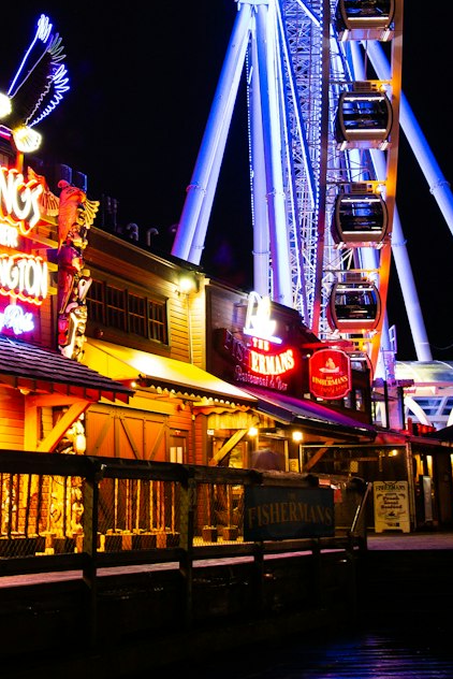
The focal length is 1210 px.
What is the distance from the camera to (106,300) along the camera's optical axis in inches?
946

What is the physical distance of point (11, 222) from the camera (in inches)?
768

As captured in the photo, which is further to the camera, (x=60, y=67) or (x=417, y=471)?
(x=417, y=471)

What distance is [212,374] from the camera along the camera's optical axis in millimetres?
27929

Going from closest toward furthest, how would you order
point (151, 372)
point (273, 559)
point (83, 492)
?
point (83, 492) < point (273, 559) < point (151, 372)

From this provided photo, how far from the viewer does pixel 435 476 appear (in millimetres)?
45136

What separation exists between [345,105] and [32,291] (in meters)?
13.0

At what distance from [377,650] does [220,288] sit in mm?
16204

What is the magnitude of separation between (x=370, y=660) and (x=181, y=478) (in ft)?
9.41

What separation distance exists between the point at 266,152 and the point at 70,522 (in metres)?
26.3

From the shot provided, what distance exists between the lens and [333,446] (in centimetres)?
3271

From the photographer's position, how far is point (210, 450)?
26889 millimetres

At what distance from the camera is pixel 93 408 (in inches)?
882

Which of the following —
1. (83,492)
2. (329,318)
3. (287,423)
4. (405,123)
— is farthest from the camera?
(405,123)

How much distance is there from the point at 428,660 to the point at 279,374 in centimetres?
1856

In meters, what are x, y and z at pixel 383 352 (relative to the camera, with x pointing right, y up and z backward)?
(6.46, -0.49, -51.57)

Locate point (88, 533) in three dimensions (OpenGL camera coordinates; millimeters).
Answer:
(-1088, -1509, -9731)

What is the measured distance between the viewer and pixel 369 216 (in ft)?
106

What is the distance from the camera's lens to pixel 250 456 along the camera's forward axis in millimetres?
28948

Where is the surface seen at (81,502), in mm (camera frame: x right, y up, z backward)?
(-1196, -1323, -10124)

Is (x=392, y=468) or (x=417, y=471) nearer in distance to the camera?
(x=392, y=468)

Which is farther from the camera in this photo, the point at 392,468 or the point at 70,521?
the point at 392,468

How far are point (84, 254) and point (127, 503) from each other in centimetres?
1173
